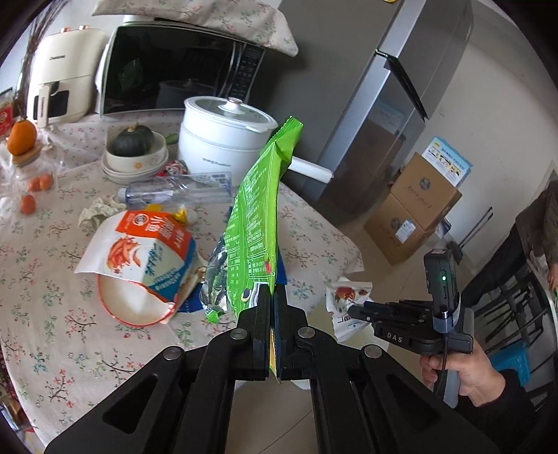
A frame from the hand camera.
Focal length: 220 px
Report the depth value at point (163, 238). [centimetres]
26.5 cm
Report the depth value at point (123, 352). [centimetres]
19.6 cm
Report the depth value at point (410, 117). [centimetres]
73.7 cm
